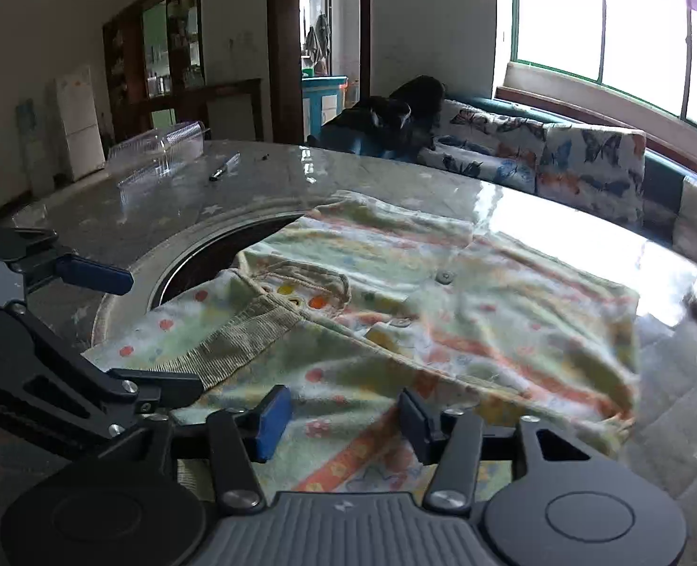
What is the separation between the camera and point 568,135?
1381 millimetres

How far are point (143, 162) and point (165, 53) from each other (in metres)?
4.408

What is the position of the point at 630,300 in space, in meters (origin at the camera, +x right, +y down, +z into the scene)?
(0.240, 0.009, 0.229)

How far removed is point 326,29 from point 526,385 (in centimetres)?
449.2

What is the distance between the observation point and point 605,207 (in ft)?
4.366

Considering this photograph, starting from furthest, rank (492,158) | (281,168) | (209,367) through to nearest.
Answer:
(492,158) > (281,168) > (209,367)

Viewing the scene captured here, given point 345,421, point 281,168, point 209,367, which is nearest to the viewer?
point 345,421

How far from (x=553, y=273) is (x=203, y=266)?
1.025 feet

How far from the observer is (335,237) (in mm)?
331

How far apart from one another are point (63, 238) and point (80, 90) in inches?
175.17

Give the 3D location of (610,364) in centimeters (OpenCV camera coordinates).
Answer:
(16.9, 4.8, 17.6)

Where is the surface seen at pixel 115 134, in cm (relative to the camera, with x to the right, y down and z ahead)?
(-317.5, -213.5, 376.2)

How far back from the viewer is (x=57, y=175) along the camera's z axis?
3275 mm

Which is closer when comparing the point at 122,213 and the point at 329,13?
the point at 122,213

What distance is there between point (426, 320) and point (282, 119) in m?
2.763

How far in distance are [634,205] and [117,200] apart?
6.389ft

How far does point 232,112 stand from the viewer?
105.25 inches

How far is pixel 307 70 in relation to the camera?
3.452 meters

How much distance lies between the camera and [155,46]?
127.33 inches

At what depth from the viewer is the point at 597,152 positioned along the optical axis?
1.319 metres

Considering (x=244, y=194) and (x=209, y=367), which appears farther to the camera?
(x=244, y=194)

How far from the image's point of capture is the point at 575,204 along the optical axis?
1376 mm

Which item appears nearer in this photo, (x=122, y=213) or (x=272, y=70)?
(x=122, y=213)
